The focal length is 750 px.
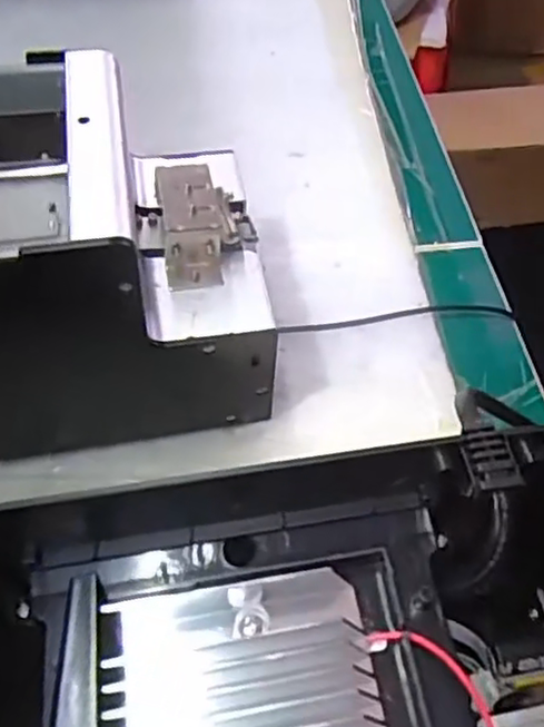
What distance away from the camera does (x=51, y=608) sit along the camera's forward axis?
241 millimetres

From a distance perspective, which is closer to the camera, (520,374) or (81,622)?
(81,622)

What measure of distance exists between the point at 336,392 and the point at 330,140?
0.20m

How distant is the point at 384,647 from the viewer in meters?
0.23

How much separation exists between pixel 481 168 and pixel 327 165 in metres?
0.62

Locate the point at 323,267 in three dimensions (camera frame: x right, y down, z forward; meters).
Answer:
(0.031, -0.058, 0.446)

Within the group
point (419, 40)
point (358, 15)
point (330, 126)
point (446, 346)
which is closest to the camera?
point (446, 346)

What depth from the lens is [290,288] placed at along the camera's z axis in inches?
16.98

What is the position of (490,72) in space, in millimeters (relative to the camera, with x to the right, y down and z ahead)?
(554, -735, 1807)

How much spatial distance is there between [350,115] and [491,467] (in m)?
0.37

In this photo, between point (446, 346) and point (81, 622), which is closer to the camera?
point (81, 622)

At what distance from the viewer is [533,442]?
23.1cm

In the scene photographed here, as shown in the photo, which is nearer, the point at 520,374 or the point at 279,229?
the point at 520,374

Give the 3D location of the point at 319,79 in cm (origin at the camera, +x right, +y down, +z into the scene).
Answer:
(3.7, -21.8, 55.3)

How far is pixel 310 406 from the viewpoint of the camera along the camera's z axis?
0.39 m

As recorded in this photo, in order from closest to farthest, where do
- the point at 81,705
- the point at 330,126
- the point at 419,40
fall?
the point at 81,705, the point at 330,126, the point at 419,40

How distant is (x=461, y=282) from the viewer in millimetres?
445

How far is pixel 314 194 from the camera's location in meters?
0.48

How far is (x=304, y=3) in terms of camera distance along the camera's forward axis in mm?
600

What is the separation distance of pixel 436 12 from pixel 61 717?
1.18m

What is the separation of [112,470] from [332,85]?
339 millimetres

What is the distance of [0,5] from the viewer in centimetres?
60.4
